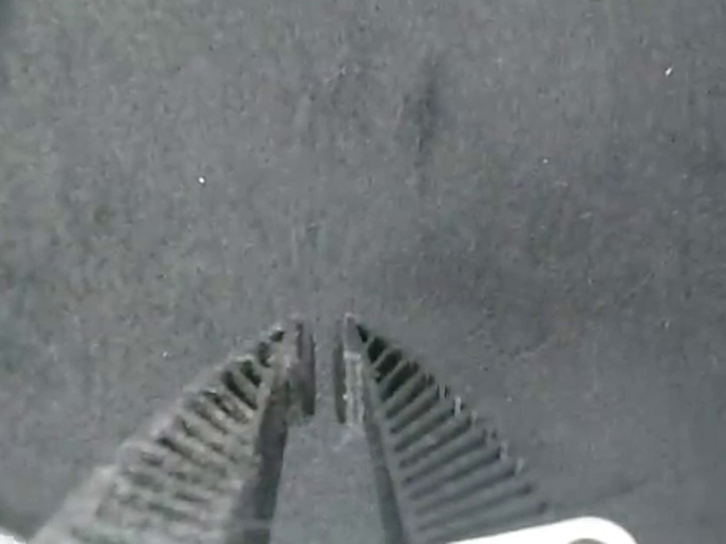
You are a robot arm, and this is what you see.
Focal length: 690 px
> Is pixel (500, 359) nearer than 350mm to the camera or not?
yes
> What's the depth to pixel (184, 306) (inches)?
about 6.2in
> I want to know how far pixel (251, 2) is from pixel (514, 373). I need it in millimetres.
about 102mm
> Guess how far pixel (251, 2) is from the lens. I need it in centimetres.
about 15.1cm
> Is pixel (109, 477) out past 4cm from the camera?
yes
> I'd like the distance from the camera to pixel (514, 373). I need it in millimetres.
about 161mm
